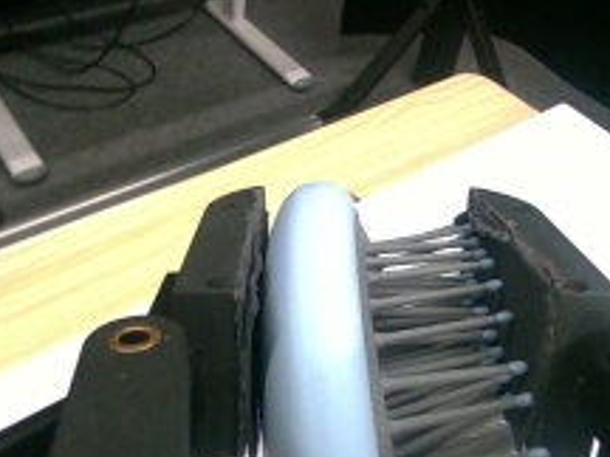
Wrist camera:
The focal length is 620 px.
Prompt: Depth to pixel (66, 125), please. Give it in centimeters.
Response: 145 centimeters

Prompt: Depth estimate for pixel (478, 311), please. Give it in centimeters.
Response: 9 centimeters

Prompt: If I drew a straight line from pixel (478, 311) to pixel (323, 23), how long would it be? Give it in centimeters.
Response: 190 centimeters

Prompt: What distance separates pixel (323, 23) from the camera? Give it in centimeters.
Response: 188 centimeters

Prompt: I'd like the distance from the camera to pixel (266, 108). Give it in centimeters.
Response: 157 centimeters

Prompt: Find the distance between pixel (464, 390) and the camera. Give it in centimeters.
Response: 8 centimeters

